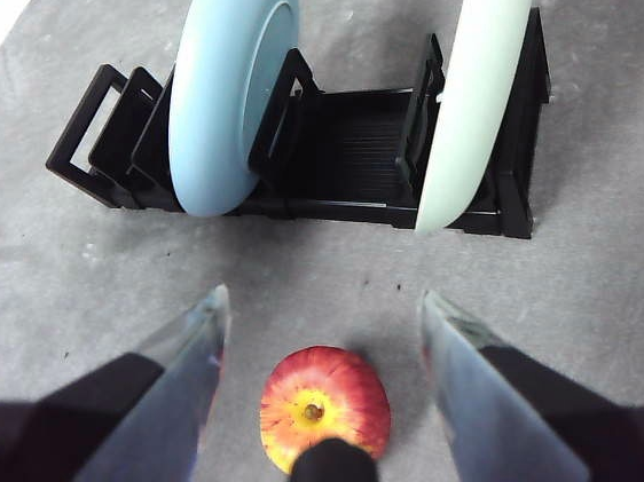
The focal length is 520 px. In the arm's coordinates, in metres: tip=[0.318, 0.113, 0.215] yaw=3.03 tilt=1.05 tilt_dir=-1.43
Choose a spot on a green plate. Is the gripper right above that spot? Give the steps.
Green plate: at (477, 81)
Where the gripper would land: (465, 453)
Gap right in the image ≈ 0.050 m
Gap up in the image ≈ 0.103 m
Image right, in the arm's axes = (cos(yaw), sin(yaw)) = (cos(3.03), sin(3.03)) = (-0.994, 0.111)
Image up, in the arm's axes = (-sin(yaw), cos(yaw)) = (-0.111, -0.994)
Move = gap right × image right + gap up × image up = 0.050 × (-0.994, 0.111) + 0.103 × (-0.111, -0.994) = (-0.061, -0.097) m
Target = tip + move = (0.318, 0.113) + (-0.061, -0.097) = (0.257, 0.016) m
Distance to move = √((-0.061)² + (-0.097)²) = 0.115 m
Lined up (within 0.02 m)? 0.115 ≥ 0.02, so no
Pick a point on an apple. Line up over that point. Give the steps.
Apple: at (327, 402)
Where the gripper would land: (465, 453)
Gap right in the image ≈ -0.058 m
Gap up in the image ≈ 0.018 m
Image right, in the arm's axes = (cos(yaw), sin(yaw)) = (cos(3.03), sin(3.03)) = (-0.994, 0.111)
Image up, in the arm's axes = (-sin(yaw), cos(yaw)) = (-0.111, -0.994)
Move = gap right × image right + gap up × image up = -0.058 × (-0.994, 0.111) + 0.018 × (-0.111, -0.994) = (0.056, -0.024) m
Target = tip + move = (0.318, 0.113) + (0.056, -0.024) = (0.374, 0.089) m
Distance to move = √(0.056² + (-0.024)²) = 0.061 m
Lined up already (within 0.02 m)? 0.061 ≥ 0.02, so no
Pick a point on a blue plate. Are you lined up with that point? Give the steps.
Blue plate: at (232, 70)
Where the gripper would land: (465, 453)
Gap right in the image ≈ -0.074 m
Gap up in the image ≈ 0.172 m
Image right, in the arm's axes = (cos(yaw), sin(yaw)) = (cos(3.03), sin(3.03)) = (-0.994, 0.111)
Image up, in the arm's axes = (-sin(yaw), cos(yaw)) = (-0.111, -0.994)
Move = gap right × image right + gap up × image up = -0.074 × (-0.994, 0.111) + 0.172 × (-0.111, -0.994) = (0.054, -0.179) m
Target = tip + move = (0.318, 0.113) + (0.054, -0.179) = (0.372, -0.066) m
Distance to move = √(0.054² + (-0.179)²) = 0.187 m
Lined up (within 0.02 m)? 0.187 ≥ 0.02, so no
